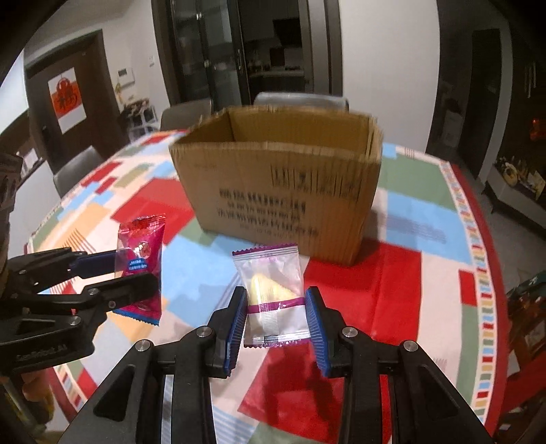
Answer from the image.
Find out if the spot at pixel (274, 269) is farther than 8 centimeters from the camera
yes
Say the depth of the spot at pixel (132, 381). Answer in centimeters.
4.7 centimeters
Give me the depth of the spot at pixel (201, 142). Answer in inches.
10.6 inches
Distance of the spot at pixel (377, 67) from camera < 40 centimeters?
no
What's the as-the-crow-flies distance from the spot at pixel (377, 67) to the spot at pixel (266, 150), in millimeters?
1263 millimeters
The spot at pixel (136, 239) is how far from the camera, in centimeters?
12.8 centimeters
